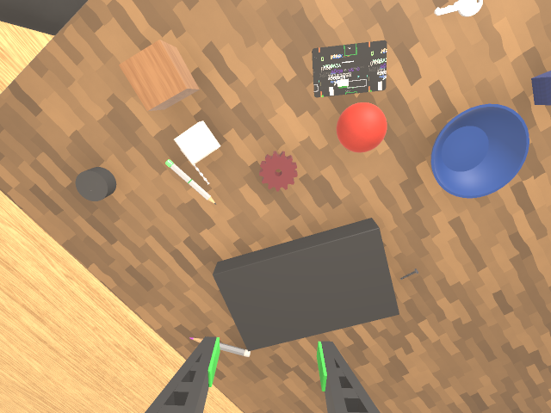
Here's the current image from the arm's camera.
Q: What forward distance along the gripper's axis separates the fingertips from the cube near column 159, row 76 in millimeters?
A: 247
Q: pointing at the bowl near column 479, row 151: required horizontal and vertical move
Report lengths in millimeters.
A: right: 260 / up: 35
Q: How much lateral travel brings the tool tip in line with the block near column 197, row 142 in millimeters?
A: left: 93
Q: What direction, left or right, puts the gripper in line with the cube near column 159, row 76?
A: left
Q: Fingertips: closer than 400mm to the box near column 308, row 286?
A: yep
